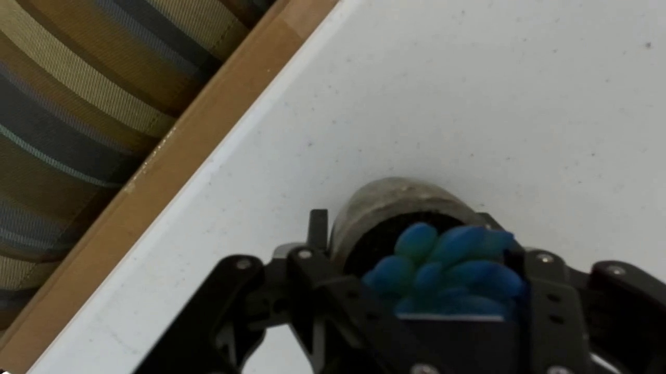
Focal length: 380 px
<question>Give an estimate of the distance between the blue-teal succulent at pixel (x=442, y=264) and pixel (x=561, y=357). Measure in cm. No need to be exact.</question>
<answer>5 centimeters.</answer>
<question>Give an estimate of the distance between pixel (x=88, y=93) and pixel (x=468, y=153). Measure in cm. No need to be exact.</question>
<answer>20 centimeters.</answer>
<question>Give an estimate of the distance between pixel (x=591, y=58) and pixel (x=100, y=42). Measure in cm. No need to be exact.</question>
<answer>24 centimeters.</answer>
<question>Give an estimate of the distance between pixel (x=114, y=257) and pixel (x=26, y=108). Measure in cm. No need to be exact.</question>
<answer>9 centimeters.</answer>
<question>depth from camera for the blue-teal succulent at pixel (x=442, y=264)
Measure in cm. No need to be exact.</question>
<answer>12 centimeters.</answer>
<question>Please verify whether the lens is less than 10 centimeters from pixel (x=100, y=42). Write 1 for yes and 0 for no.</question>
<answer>0</answer>
